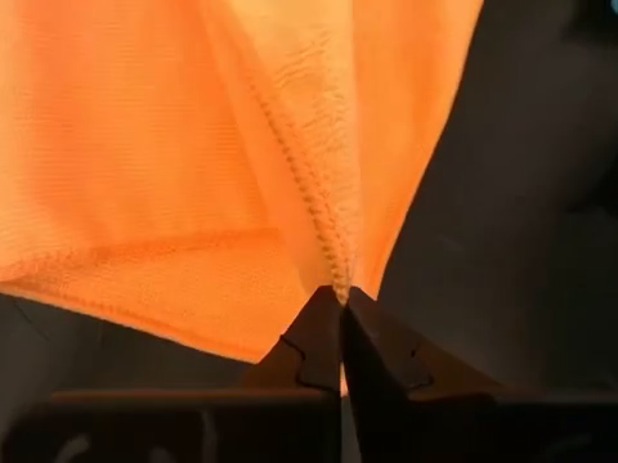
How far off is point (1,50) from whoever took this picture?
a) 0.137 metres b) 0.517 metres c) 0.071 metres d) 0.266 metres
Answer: a) 0.137 metres
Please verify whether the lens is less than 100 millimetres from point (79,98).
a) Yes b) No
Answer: b) No
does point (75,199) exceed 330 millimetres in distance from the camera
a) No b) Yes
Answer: a) No
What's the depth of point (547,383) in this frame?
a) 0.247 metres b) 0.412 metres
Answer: a) 0.247 metres
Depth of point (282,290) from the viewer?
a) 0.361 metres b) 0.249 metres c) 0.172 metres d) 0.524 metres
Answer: c) 0.172 metres
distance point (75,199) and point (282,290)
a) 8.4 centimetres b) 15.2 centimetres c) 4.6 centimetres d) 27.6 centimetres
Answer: a) 8.4 centimetres
